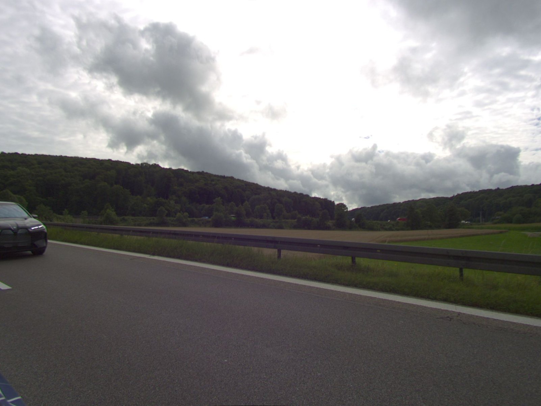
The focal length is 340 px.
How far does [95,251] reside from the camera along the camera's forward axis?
11279mm

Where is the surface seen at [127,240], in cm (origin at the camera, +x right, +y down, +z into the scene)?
(-510, 130, 1177)

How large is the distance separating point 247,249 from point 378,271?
102 ft

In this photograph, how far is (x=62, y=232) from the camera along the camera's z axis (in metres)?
15.8

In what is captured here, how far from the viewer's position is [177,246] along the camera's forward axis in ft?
32.3

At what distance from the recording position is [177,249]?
9.65 metres

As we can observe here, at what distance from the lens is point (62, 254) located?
34.6 feet

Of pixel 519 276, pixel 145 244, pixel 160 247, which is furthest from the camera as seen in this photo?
pixel 145 244

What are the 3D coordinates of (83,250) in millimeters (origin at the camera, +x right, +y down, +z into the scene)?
(-6649, 1647, 11659)

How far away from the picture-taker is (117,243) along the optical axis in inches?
472

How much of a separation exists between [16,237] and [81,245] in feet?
7.47

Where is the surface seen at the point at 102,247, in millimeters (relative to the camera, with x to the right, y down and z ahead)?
(-6357, 1624, 12450)

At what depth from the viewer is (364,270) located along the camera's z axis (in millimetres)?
37208

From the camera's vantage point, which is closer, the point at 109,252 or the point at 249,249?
the point at 249,249

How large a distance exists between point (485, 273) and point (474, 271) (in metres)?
0.30

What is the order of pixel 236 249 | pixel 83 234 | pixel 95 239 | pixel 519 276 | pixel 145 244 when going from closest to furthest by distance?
pixel 519 276 → pixel 236 249 → pixel 145 244 → pixel 95 239 → pixel 83 234

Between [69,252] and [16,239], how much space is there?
222 centimetres

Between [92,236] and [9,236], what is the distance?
2837 millimetres

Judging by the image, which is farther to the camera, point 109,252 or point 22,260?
point 109,252

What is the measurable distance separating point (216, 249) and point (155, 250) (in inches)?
96.4

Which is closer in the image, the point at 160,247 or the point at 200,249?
the point at 200,249

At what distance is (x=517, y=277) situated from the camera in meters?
5.65

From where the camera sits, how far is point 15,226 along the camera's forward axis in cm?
1176
